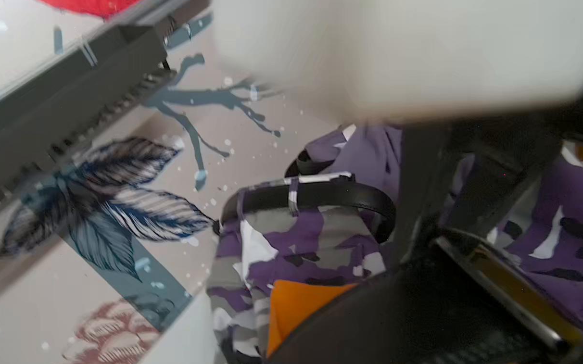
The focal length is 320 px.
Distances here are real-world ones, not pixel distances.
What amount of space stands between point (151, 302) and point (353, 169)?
0.43 m

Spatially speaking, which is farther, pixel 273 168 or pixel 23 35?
pixel 273 168

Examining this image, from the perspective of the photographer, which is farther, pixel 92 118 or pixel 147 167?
pixel 147 167

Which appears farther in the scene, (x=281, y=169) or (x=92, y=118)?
(x=281, y=169)

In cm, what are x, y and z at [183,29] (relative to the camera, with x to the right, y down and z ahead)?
(-19.9, -26.0, 59.8)

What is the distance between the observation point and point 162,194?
588mm

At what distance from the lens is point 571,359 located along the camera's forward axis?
0.241ft

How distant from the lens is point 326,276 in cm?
42.7

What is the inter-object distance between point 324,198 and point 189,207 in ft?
0.99

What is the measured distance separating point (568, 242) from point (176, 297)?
587 millimetres

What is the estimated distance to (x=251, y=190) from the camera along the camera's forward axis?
521mm

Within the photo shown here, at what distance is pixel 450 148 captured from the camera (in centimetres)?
9.6

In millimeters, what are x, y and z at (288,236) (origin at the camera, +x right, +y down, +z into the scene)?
(-6, 77, 480)

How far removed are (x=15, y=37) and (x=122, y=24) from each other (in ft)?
0.50

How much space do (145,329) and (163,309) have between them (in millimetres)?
45

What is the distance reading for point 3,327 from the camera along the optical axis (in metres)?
0.42

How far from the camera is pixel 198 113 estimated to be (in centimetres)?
62.9

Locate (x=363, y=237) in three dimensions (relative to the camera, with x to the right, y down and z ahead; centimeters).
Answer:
(9.2, 7.0, 44.0)

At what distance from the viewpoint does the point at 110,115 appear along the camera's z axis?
0.38 m

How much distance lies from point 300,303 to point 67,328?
41.3 centimetres

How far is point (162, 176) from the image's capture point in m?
0.59

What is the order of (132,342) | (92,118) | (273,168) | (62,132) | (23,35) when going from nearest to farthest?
(62,132) → (92,118) → (23,35) → (132,342) → (273,168)

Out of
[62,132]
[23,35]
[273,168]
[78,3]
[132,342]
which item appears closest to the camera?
[62,132]
